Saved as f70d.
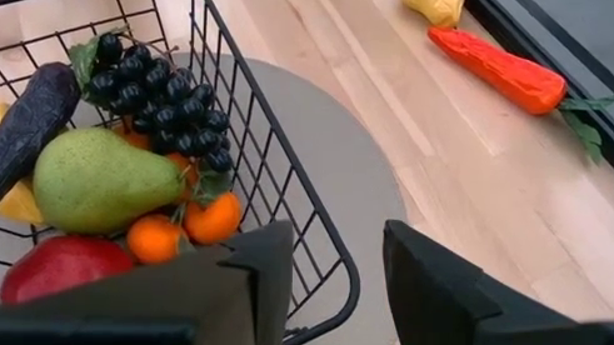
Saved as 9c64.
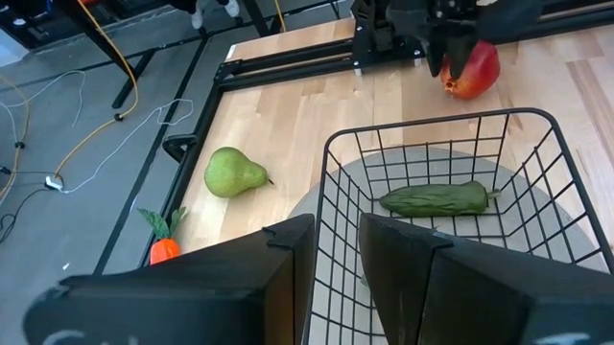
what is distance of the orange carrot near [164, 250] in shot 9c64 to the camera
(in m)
0.498 meters.
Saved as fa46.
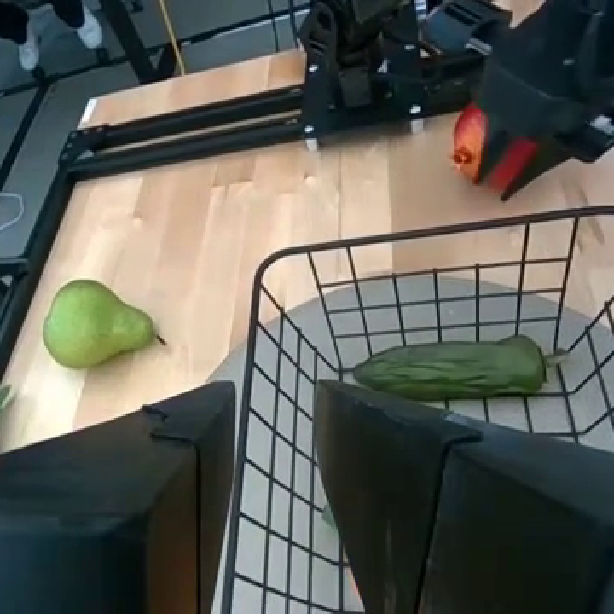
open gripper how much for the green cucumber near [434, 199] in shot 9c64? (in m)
0.040 meters.
